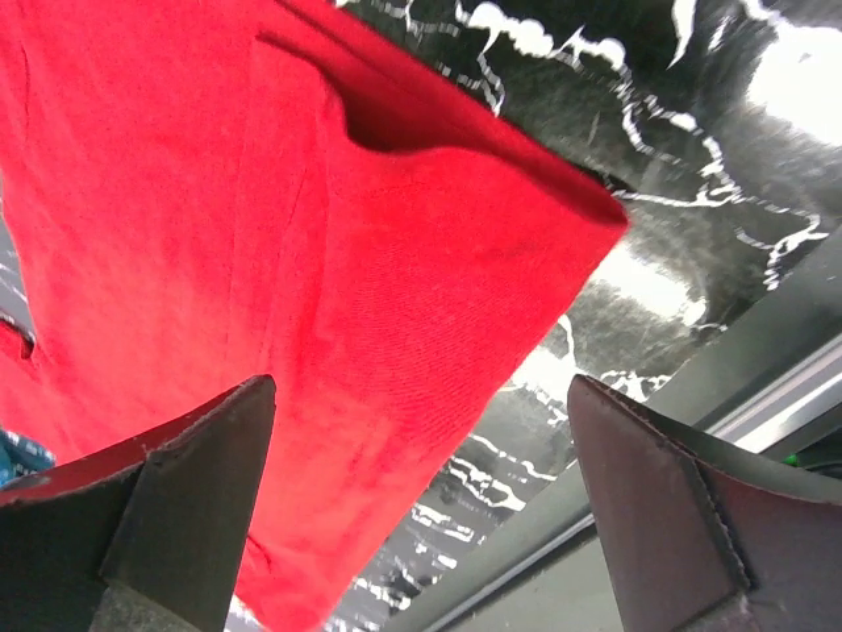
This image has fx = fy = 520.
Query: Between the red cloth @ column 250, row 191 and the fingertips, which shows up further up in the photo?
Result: the red cloth @ column 250, row 191
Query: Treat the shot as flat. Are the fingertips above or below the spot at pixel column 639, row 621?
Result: above
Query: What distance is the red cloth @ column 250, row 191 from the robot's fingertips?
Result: 15.1 centimetres
